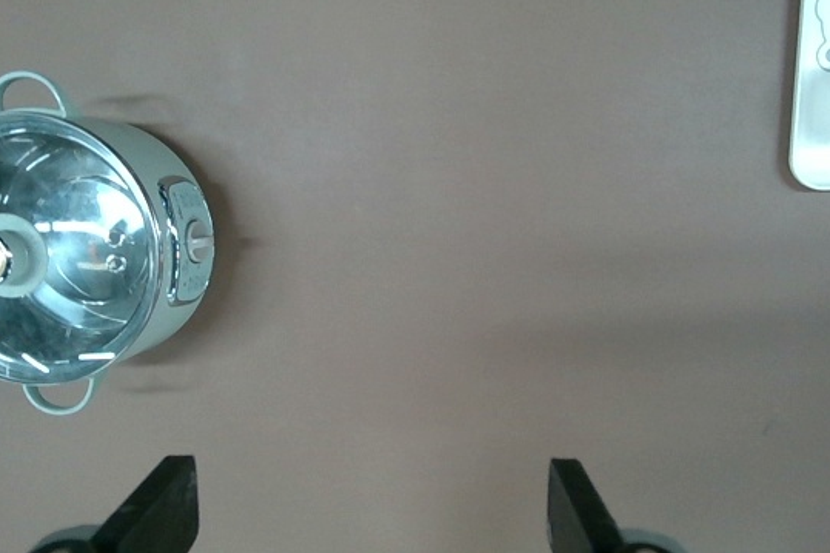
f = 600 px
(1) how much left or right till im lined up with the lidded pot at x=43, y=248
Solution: left 11.6 inches
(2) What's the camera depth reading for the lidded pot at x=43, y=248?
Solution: 19.4 inches
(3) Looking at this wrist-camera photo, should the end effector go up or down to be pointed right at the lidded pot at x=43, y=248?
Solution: up
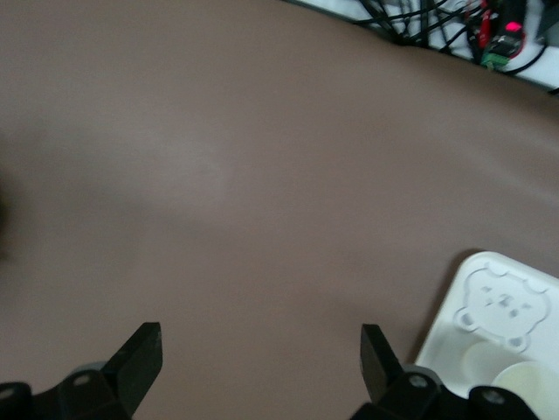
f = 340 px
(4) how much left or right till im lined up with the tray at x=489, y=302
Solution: right 10.3 inches
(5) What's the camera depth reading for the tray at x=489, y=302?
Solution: 16.0 inches
